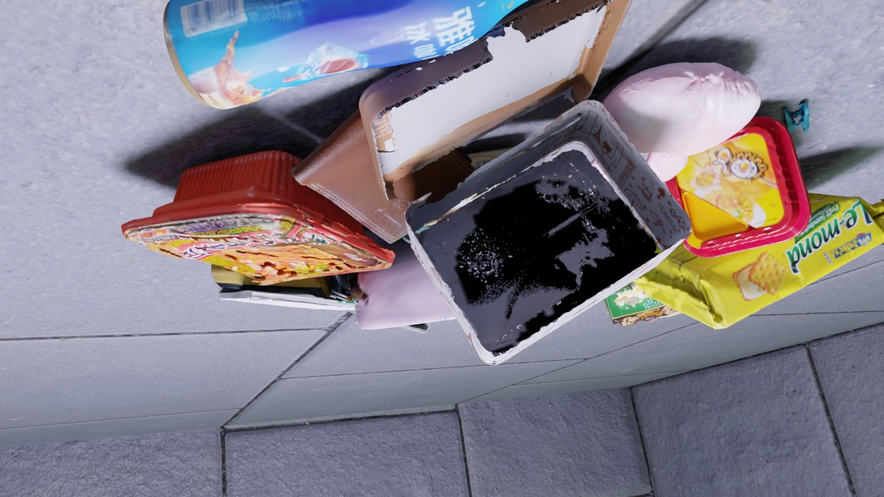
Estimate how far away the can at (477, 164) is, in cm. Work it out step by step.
Endpoints: (419, 232), (507, 148)
Real size ~ 11.0 cm
Apparent size = sqrt((507 - 419)**2 + (232 - 148)**2) = 122 px
Focal length ~ 630 px
Distance = focal length * real size / apparent size = 630 * 11.0 / 122 = 56.8 cm
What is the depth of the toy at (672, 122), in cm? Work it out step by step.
Endpoints: (643, 158), (753, 81)
Real size ~ 11.1 cm
Apparent size = sqrt((753 - 643)**2 + (158 - 81)**2) = 134 px
Distance = focal length * real size / apparent size = 630 * 11.1 / 134 = 52.2 cm
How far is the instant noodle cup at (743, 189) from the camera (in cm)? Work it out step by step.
Endpoints: (670, 193), (796, 153)
Real size ~ 12.9 cm
Apparent size = sqrt((796 - 670)**2 + (193 - 153)**2) = 132 px
Distance = focal length * real size / apparent size = 630 * 12.9 / 132 = 61.6 cm
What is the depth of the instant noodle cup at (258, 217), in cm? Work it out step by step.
Endpoints: (122, 225), (393, 258)
Real size ~ 23.4 cm
Apparent size = sqrt((393 - 122)**2 + (258 - 225)**2) = 273 px
Distance = focal length * real size / apparent size = 630 * 23.4 / 273 = 54.0 cm
